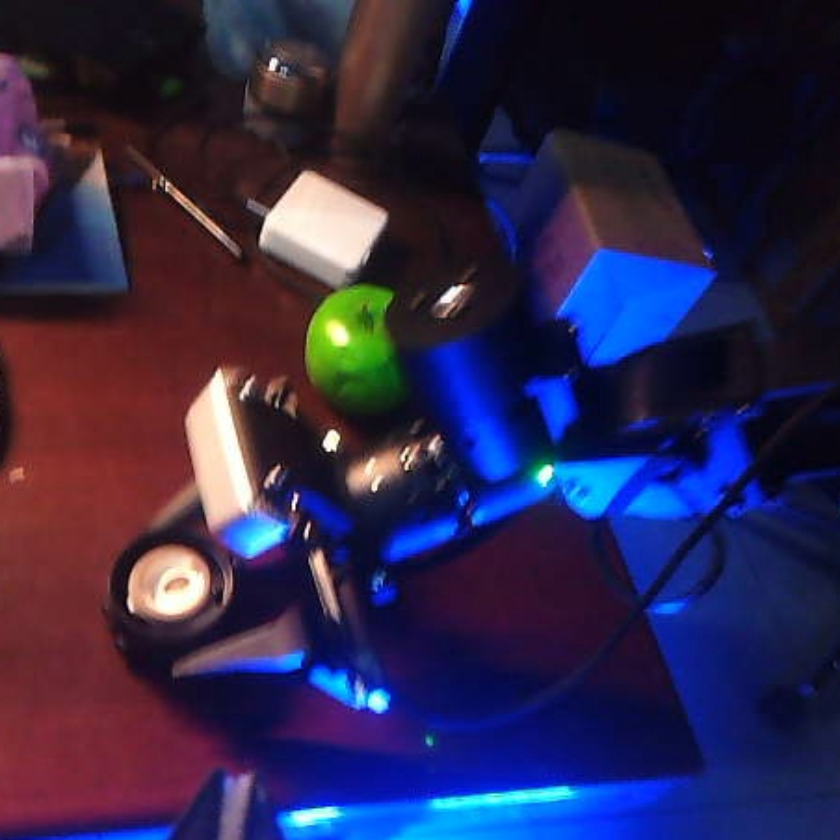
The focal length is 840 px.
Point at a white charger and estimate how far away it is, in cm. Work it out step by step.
Position in the image: (324, 227)
Endpoints: (275, 204), (368, 254)
Size in the image = sqrt((368 - 275)^2 + (254 - 204)^2) = 106 px
True size ≈ 8.0 cm
Distance = focal length * true size / size in the image = 840 * 8.0 / 106 = 63.4 cm
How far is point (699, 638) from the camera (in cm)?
151.9
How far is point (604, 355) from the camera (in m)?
0.807
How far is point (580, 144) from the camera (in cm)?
80.6
